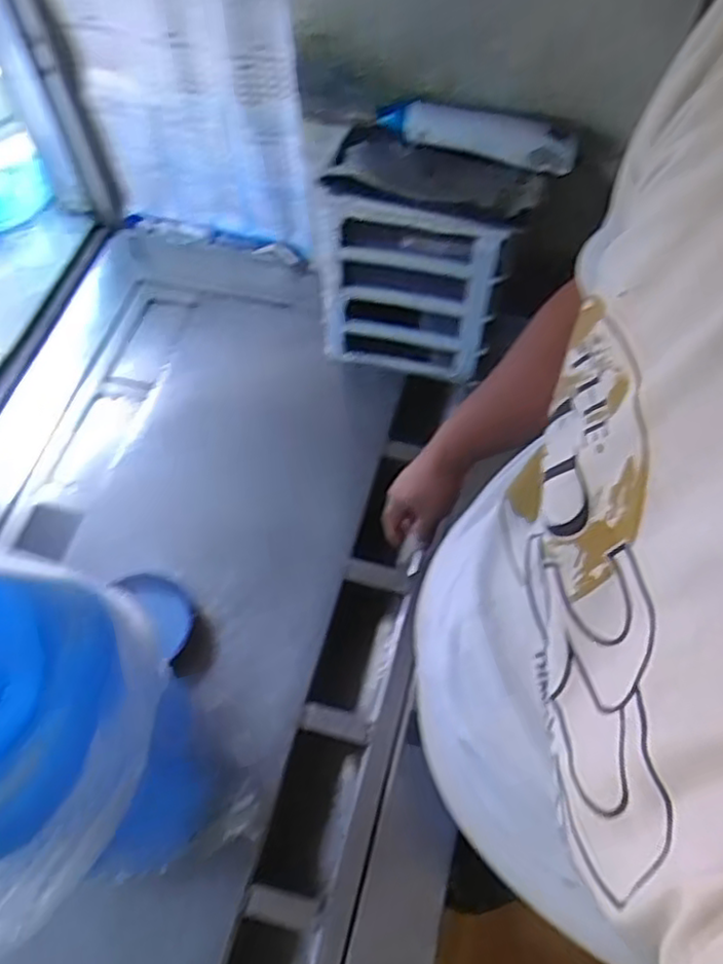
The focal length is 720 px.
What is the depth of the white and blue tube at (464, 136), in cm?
81.0
